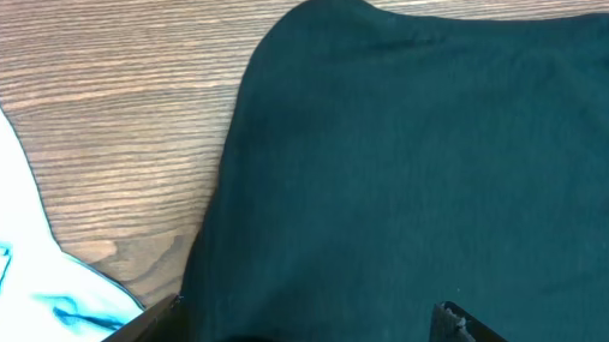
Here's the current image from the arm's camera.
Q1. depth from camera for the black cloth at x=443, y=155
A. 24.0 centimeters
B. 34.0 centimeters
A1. A. 24.0 centimeters

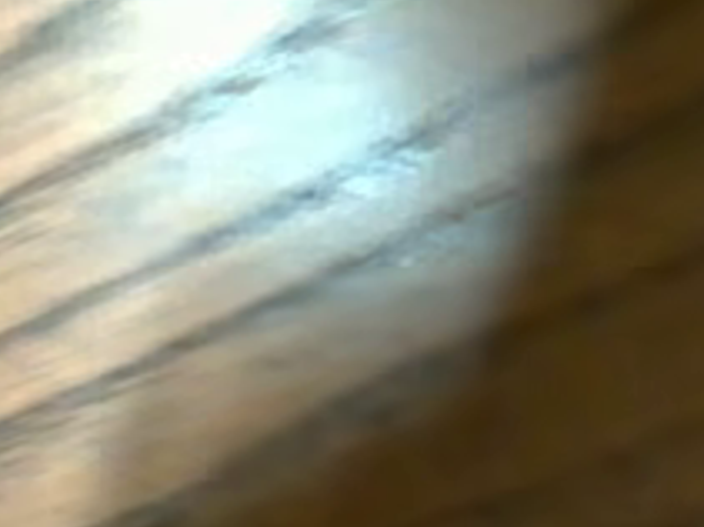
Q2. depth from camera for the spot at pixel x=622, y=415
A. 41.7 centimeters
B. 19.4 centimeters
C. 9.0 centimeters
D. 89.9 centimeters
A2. C. 9.0 centimeters

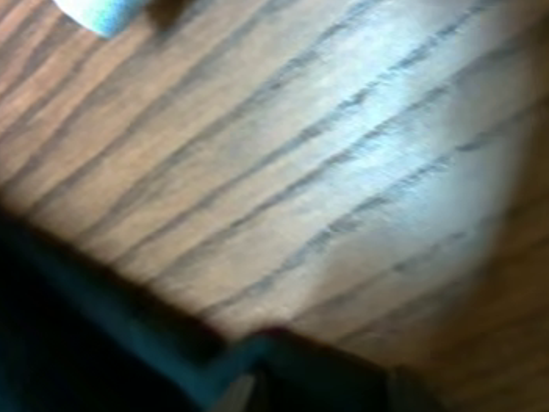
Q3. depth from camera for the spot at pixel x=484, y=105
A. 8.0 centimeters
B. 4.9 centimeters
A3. A. 8.0 centimeters

